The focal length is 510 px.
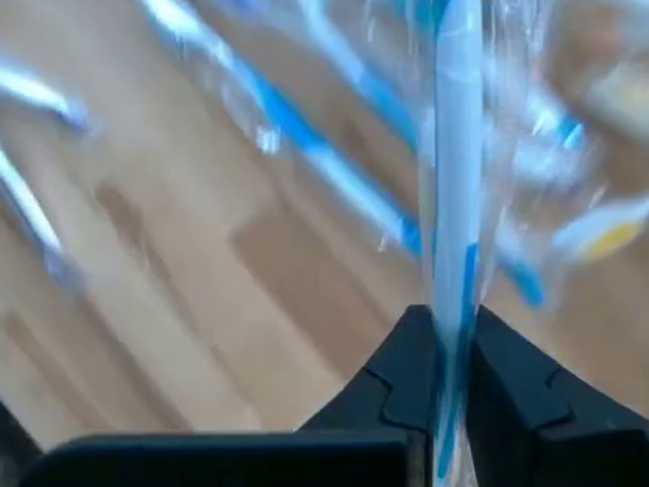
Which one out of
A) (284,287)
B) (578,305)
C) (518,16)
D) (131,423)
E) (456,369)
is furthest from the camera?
(131,423)

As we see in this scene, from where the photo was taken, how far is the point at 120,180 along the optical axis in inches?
11.10

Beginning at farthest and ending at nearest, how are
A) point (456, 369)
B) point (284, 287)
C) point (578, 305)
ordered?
point (284, 287) > point (578, 305) > point (456, 369)

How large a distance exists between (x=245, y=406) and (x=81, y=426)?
0.361 ft

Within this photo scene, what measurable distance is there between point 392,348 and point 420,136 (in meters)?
0.152

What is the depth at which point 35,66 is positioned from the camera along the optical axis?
11.16 inches

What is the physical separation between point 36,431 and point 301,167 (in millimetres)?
235

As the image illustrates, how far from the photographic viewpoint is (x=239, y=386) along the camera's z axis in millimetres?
281

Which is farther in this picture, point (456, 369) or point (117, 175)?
point (117, 175)

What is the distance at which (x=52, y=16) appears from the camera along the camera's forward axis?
27.6cm

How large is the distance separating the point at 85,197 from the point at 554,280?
243 millimetres

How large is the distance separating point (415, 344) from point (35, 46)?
0.923ft

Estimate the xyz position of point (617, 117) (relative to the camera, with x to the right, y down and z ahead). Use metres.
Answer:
(0.114, -0.049, 0.183)

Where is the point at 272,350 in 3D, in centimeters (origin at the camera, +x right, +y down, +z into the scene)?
(-2.5, 5.5, 26.9)

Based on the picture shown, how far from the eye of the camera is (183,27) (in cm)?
25.1

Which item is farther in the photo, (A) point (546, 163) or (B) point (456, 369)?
(A) point (546, 163)

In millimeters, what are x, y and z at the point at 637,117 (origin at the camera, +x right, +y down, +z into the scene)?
(121, -49, 180)

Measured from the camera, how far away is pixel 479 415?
79 millimetres

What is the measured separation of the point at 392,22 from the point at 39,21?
18.4 cm

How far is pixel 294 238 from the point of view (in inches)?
9.97

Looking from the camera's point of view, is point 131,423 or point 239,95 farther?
point 131,423

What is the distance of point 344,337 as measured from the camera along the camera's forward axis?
0.827 feet

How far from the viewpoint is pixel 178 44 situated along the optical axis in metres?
0.254
